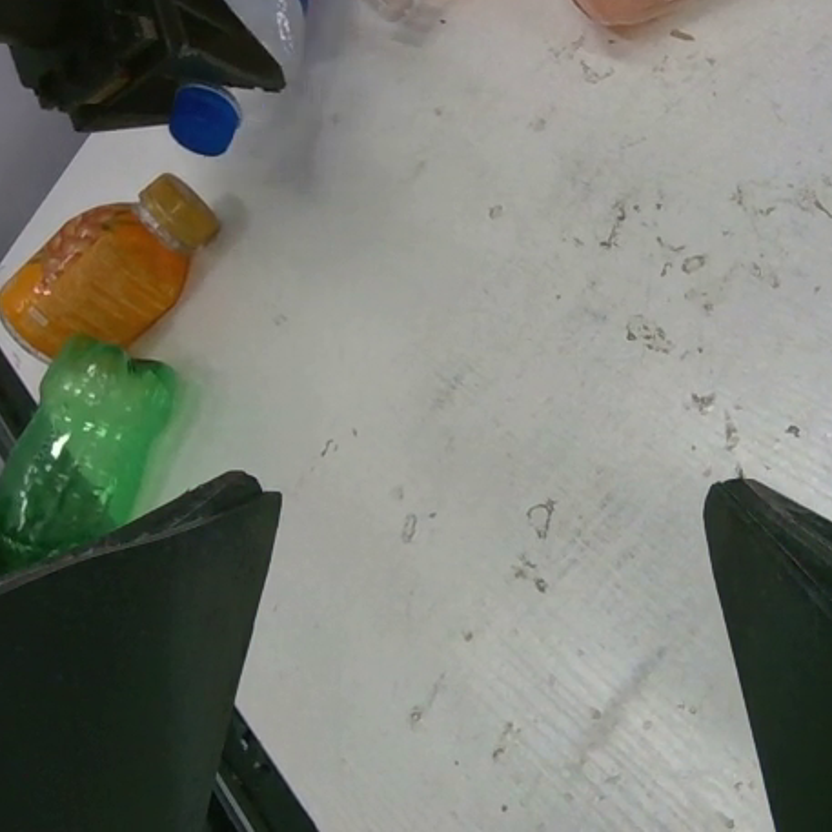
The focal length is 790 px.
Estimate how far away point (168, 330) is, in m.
0.444
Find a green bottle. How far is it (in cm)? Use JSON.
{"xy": [68, 487], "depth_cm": 38.1}
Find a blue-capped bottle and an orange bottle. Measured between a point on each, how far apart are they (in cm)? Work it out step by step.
Blue-capped bottle: at (212, 121), depth ≈ 38.5 cm
Orange bottle: at (93, 286), depth ≈ 41.4 cm
Gap across the image ≈ 10.6 cm
Depth gap = 41.4 - 38.5 = 2.9 cm
Distance = sqrt(gap across the image^2 + depth gap^2) = sqrt(10.6^2 + 2.9^2) = 11.0 cm
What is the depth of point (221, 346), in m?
0.417
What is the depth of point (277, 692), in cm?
32.8
